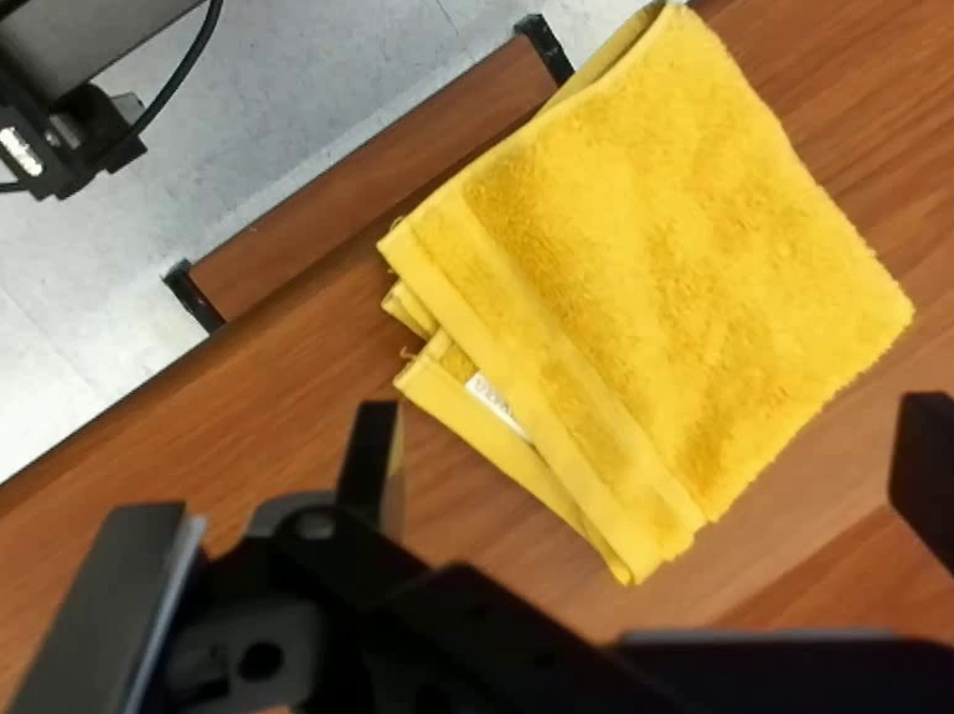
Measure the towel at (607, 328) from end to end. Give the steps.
Real size ≈ 17.6 cm
Edge pixels: (474, 445), (798, 161)
Apparent size = √((798 - 474)² + (445 - 161)²) = 431 px
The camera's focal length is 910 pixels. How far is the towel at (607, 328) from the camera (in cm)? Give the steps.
Distance from the camera = focal length · real size / apparent size = 910 · 17.6 / 431 = 37.2 cm
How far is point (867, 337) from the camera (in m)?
0.384
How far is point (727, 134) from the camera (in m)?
0.358
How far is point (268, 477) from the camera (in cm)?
38.5
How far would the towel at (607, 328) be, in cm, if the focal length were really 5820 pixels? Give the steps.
Distance from the camera = focal length · real size / apparent size = 5820 · 17.6 / 431 = 237.7 cm
